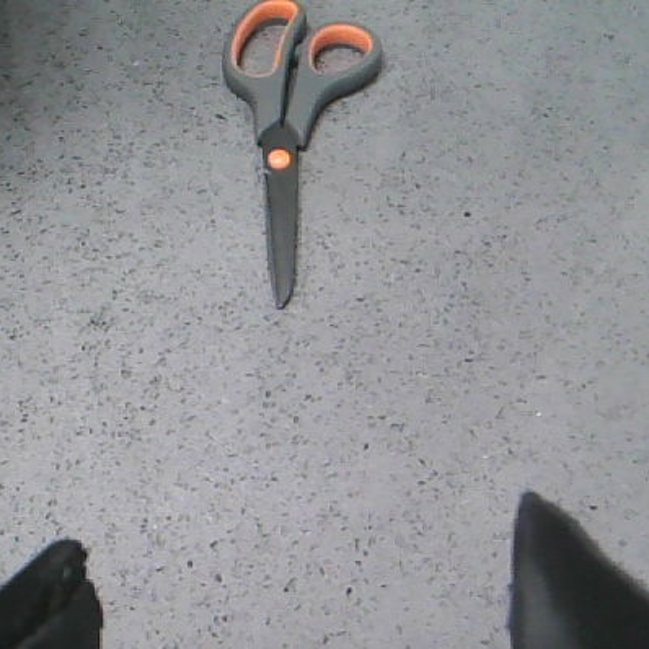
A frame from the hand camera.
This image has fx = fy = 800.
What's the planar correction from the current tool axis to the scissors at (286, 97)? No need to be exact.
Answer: left by 1cm and up by 6cm
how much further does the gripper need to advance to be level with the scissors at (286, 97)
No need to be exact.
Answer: 31cm
